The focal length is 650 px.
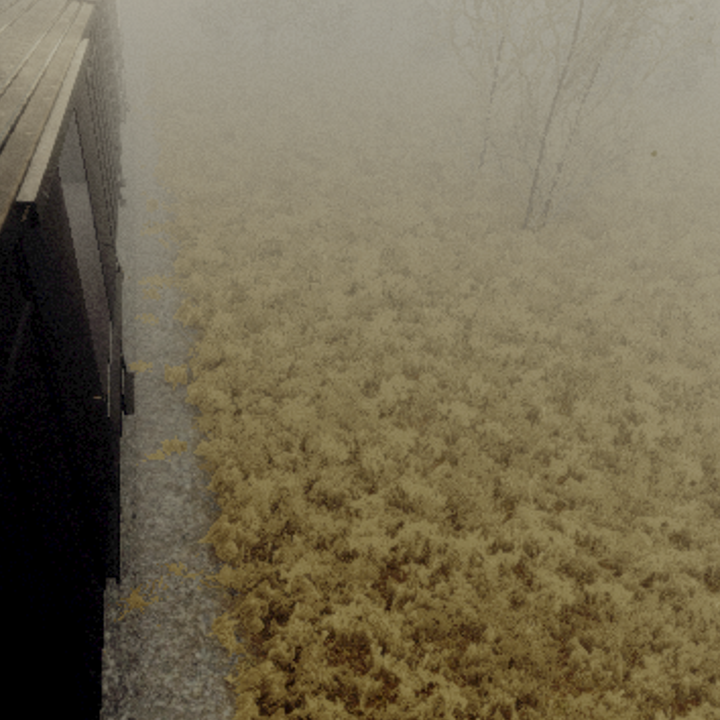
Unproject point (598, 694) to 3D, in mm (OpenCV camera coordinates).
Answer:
(2534, 3593, 6913)

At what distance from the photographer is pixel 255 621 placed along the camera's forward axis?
7267 mm

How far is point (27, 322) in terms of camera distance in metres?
3.89

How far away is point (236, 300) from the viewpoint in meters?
14.9

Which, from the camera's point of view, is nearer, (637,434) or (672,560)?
(672,560)

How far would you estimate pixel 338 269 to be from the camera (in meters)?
16.4

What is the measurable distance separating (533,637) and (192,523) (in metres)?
4.45

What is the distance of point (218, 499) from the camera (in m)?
9.05

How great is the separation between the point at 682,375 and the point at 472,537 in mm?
6160

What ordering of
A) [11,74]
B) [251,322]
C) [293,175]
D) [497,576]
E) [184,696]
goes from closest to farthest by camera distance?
[184,696], [11,74], [497,576], [251,322], [293,175]

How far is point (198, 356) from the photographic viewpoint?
1200 centimetres

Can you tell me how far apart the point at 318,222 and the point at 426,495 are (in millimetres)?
12089

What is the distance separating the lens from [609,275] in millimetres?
16423

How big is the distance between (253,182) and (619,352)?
13417 mm

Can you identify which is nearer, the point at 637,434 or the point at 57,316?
the point at 57,316

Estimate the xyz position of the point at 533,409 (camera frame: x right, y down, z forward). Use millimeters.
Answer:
(2972, 970, 12103)

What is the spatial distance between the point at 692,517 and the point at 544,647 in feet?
12.0

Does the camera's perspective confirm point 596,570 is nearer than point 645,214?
Yes

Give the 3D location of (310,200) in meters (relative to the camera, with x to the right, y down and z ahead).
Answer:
(-1.69, -4.72, 21.11)

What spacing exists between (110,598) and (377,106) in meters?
29.1

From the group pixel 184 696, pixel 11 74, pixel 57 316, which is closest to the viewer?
pixel 57 316

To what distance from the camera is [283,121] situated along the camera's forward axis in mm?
28431
